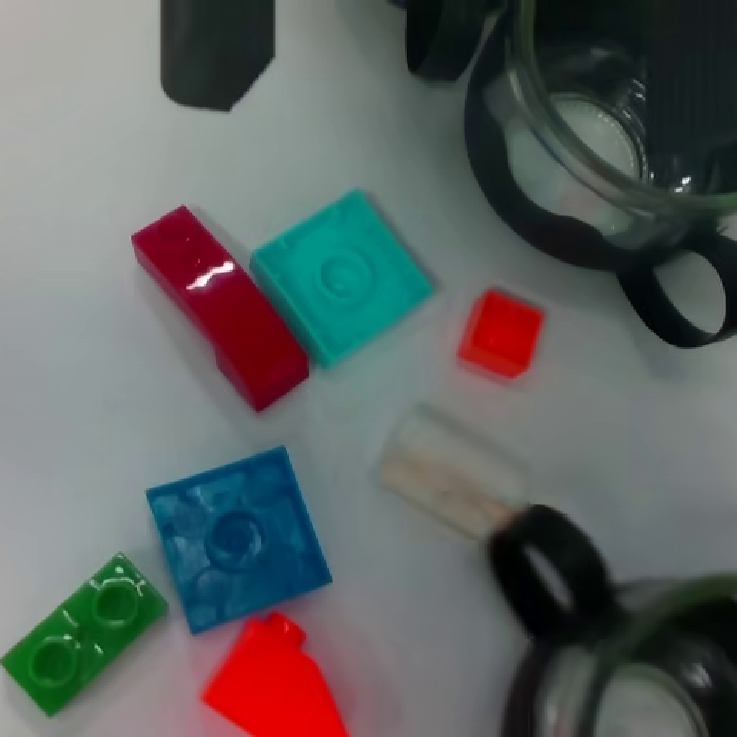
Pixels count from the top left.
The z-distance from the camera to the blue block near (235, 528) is 20.1 cm.
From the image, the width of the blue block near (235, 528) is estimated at 3.1 cm.
